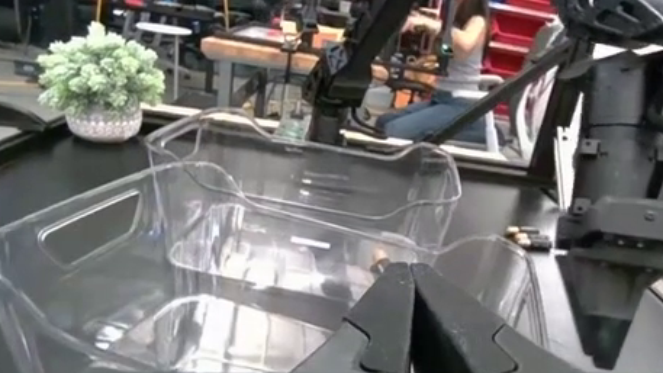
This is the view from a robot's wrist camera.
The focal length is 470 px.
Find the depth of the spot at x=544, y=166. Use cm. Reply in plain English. In this image, the depth of the spot at x=544, y=166 is roughly 83.0cm.
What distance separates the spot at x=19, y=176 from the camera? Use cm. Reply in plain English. The z-distance from the camera to the spot at x=19, y=176 is 59.6cm.
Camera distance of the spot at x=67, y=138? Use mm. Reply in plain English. The camera is separated from the spot at x=67, y=138 by 743mm.
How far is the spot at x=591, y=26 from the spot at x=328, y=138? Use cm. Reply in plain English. The straight-line distance between the spot at x=591, y=26 and the spot at x=328, y=138 is 48.8cm.
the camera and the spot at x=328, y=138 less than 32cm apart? nope
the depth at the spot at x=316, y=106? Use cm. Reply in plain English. Along the camera's viewing axis, the spot at x=316, y=106 is 74.9cm out.
